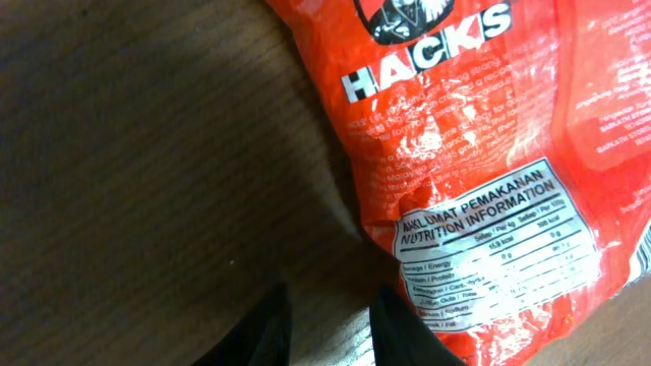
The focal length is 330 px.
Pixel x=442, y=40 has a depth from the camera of 66 mm.
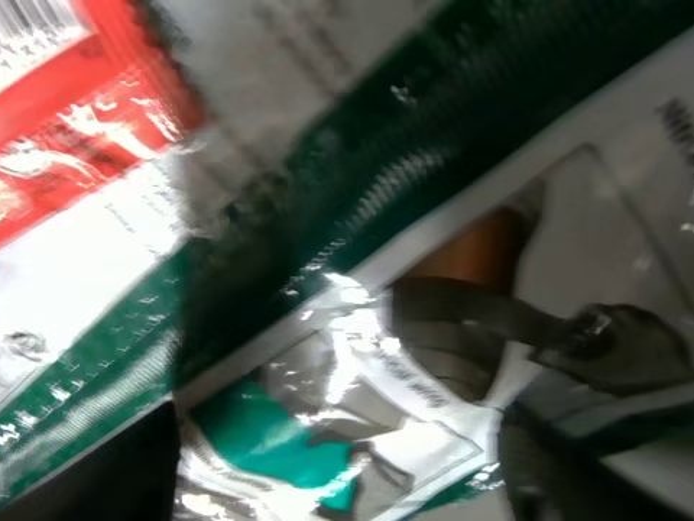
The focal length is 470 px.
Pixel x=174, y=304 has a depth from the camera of 84 mm.
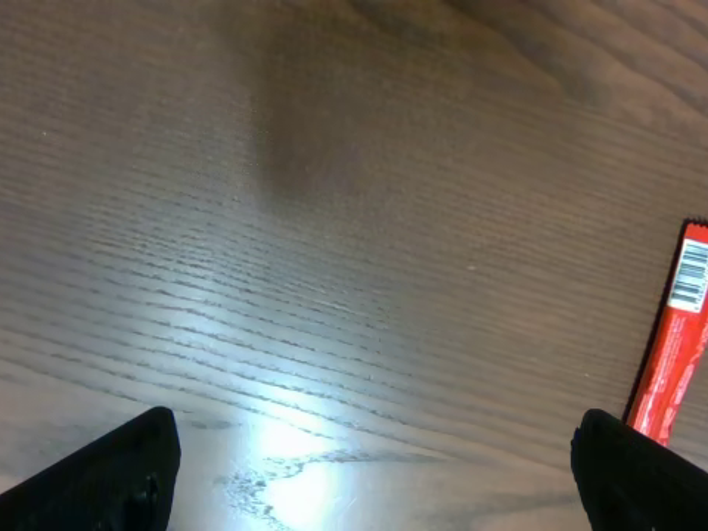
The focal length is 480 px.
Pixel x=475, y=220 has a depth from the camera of 210 mm.
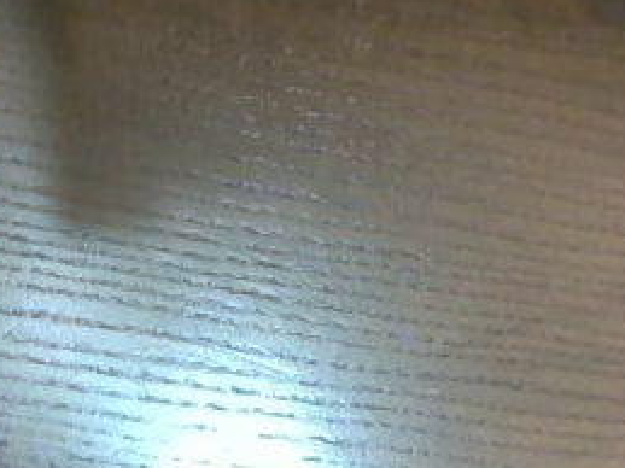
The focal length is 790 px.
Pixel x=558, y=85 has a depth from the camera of 156 mm.
